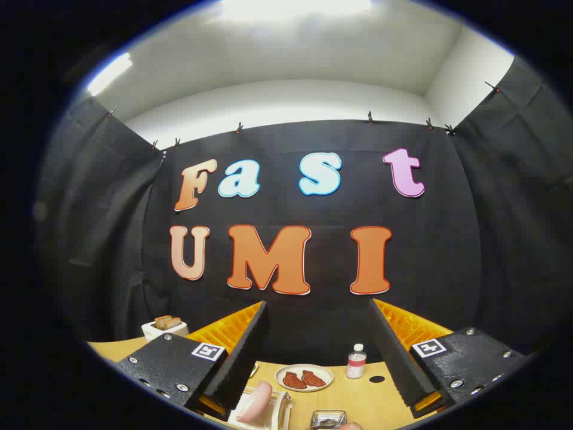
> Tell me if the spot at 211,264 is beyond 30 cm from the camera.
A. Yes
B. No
A
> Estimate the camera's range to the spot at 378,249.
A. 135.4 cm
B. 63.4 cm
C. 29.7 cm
B
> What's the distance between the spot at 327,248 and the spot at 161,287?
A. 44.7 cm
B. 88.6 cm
B
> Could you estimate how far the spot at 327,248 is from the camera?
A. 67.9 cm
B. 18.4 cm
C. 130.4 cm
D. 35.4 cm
A
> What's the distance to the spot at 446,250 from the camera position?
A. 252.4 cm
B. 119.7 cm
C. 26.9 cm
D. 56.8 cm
D
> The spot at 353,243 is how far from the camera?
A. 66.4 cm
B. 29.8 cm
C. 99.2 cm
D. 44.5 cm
A
